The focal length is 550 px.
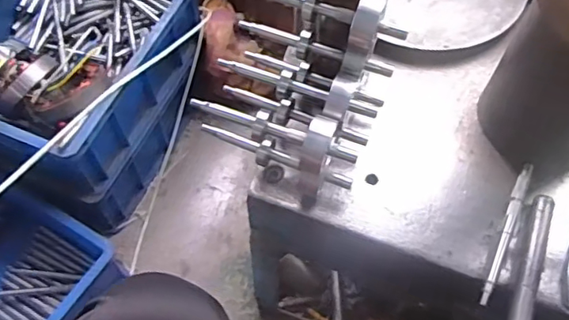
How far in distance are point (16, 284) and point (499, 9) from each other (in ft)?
2.833

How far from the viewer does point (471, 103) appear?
2.047ft

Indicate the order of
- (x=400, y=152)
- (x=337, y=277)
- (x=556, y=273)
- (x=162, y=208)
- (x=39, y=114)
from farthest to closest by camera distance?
(x=162, y=208) → (x=337, y=277) → (x=39, y=114) → (x=400, y=152) → (x=556, y=273)

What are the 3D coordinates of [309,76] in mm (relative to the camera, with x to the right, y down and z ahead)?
(27, -93, 607)

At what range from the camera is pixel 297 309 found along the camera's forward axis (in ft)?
3.059

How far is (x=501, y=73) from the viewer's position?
1.855 feet

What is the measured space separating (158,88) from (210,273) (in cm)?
34.3

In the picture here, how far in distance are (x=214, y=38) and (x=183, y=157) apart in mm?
244

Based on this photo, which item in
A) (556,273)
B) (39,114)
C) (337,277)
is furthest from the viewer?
(337,277)

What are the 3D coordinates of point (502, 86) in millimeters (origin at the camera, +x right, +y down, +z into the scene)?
(226, -76, 562)

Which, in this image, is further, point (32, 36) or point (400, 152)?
point (32, 36)

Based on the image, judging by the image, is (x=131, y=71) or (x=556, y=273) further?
(x=131, y=71)

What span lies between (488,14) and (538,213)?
0.258m

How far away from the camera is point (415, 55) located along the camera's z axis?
64.0 cm

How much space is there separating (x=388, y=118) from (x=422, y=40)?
107mm

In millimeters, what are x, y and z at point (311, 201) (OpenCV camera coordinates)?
(27, 42, 557)

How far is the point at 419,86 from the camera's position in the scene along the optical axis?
2.086 feet

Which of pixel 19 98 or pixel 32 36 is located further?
pixel 32 36

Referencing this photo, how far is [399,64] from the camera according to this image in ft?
2.118

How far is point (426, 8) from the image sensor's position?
0.669 meters

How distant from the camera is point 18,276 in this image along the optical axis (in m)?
0.947

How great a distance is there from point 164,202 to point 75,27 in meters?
0.357

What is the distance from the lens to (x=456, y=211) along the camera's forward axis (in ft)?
1.845
